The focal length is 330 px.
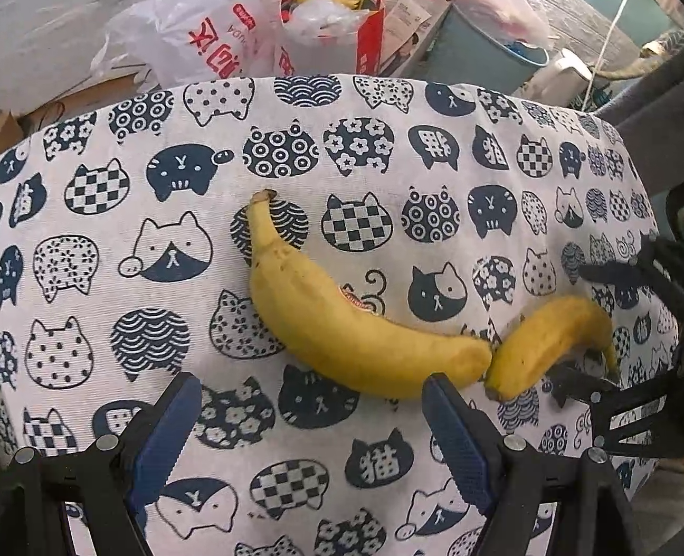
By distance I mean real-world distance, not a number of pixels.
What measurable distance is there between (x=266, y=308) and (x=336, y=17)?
1.508 feet

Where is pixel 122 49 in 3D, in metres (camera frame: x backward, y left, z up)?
(-0.349, 0.356, 0.396)

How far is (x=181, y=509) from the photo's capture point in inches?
4.56

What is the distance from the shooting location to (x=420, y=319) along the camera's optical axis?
0.179 metres

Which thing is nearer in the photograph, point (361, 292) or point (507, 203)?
point (361, 292)

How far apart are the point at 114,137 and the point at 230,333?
0.439ft

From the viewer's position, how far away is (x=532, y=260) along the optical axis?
20.7 cm

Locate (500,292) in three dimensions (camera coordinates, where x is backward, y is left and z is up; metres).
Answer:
(-0.197, -0.105, -0.009)

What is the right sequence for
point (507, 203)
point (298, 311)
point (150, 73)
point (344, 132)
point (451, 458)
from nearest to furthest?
point (451, 458) → point (298, 311) → point (344, 132) → point (507, 203) → point (150, 73)

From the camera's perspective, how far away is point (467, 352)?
152 millimetres

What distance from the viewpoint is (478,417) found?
0.085 meters

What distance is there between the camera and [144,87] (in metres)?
0.452

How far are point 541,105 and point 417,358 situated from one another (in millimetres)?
268

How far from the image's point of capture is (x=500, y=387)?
165mm

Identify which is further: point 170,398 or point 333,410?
point 333,410

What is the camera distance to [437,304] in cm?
18.4

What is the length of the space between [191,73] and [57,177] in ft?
1.354

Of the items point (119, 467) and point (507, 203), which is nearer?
point (119, 467)

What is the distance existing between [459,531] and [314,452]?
11.4cm

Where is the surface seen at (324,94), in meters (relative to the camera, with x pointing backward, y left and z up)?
(-0.172, 0.008, 0.109)

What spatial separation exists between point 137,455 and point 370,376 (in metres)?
0.099

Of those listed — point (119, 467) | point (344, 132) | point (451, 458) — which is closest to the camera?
point (119, 467)

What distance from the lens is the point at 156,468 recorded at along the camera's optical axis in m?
0.066
